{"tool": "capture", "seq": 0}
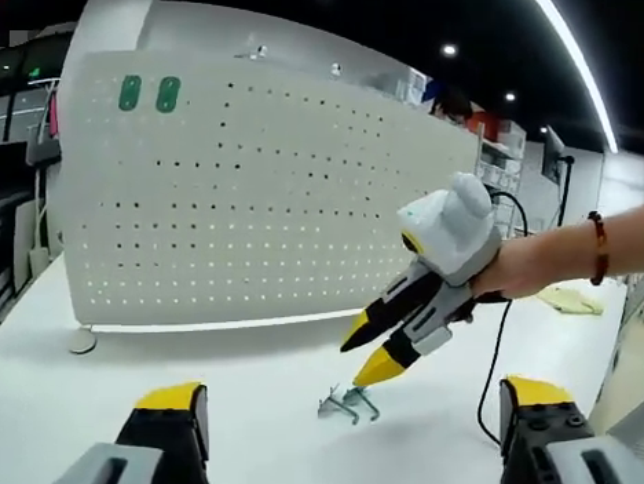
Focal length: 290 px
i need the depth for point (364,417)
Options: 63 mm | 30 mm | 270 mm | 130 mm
270 mm

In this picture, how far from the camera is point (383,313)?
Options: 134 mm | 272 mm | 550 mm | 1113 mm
272 mm

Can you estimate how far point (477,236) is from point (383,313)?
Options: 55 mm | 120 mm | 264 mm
120 mm

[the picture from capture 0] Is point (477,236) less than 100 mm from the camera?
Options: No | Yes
No

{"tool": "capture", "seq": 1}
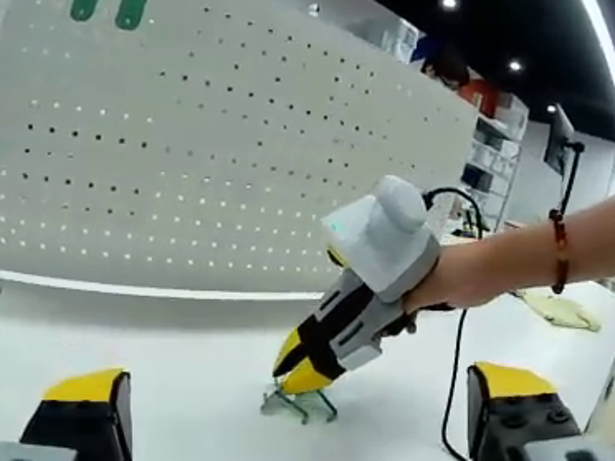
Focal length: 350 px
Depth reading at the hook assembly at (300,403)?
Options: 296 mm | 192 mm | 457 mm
296 mm

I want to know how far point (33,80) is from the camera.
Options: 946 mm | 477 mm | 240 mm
240 mm

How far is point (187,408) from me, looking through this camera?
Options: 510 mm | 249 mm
249 mm

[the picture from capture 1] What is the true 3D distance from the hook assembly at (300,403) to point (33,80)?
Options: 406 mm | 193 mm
406 mm

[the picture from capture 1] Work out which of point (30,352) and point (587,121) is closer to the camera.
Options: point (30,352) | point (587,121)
point (30,352)

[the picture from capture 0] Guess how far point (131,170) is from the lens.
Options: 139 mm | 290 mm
290 mm

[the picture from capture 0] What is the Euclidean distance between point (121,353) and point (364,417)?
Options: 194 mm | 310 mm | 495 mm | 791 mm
310 mm

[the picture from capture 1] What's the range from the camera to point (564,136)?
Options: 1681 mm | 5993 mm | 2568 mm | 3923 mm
1681 mm

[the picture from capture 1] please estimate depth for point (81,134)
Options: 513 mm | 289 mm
289 mm

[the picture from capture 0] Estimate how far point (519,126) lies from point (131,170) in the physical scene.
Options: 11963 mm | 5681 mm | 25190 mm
5681 mm

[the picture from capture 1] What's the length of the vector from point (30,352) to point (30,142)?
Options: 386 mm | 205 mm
205 mm

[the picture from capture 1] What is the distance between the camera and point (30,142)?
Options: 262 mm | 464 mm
262 mm

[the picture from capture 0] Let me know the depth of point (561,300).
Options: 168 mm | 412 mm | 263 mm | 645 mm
645 mm

